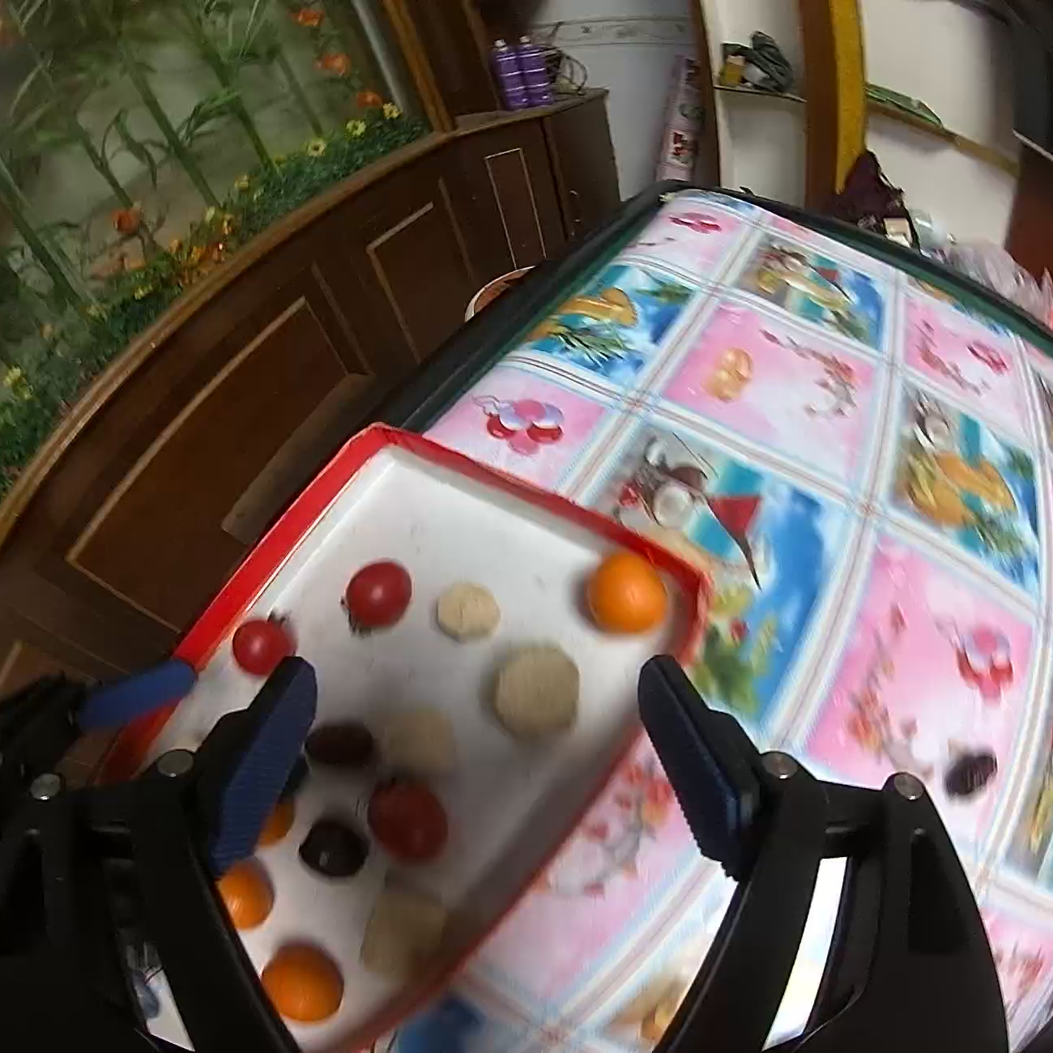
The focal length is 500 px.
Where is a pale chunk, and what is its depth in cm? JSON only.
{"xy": [469, 612], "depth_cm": 20.8}
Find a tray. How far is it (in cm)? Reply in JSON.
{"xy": [522, 492], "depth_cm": 22.9}
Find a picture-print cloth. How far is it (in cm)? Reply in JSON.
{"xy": [846, 406], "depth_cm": 23.6}
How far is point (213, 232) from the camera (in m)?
0.680
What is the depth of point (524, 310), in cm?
34.0
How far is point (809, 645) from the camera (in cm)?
17.9
